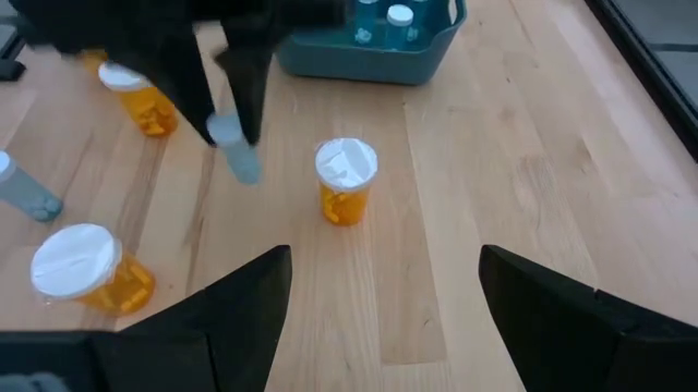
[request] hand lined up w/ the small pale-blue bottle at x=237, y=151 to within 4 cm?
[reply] no
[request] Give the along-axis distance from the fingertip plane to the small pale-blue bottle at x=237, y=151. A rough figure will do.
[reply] 15 cm forward.
